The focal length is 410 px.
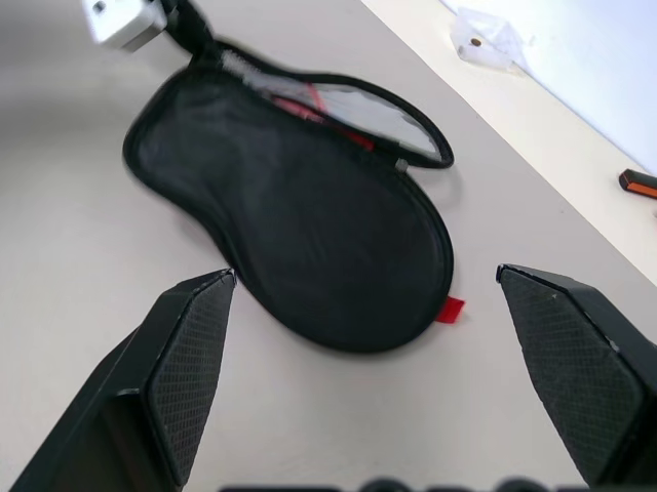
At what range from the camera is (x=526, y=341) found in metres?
0.093

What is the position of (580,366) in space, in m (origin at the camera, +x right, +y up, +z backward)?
(0.046, -0.022, -0.072)

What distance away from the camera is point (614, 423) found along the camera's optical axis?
0.064 metres

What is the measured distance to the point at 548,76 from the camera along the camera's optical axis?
63.5cm

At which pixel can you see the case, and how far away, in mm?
(299,215), 303 mm

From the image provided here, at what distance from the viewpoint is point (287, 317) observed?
263mm

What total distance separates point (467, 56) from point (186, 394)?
717 mm

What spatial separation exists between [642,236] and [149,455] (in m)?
0.527

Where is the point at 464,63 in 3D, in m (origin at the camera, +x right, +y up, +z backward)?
(0.218, 0.282, -0.620)

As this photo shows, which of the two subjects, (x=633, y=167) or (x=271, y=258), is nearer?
(x=271, y=258)

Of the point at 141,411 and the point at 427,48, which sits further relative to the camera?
the point at 427,48

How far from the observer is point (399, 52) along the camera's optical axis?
57.3cm

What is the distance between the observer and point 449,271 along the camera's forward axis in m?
0.317

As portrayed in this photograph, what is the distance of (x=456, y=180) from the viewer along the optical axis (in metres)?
0.399

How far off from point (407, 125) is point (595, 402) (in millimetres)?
392

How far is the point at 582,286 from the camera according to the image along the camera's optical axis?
0.262 feet

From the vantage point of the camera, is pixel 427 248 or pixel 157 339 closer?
pixel 157 339

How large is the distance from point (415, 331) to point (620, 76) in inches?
21.22
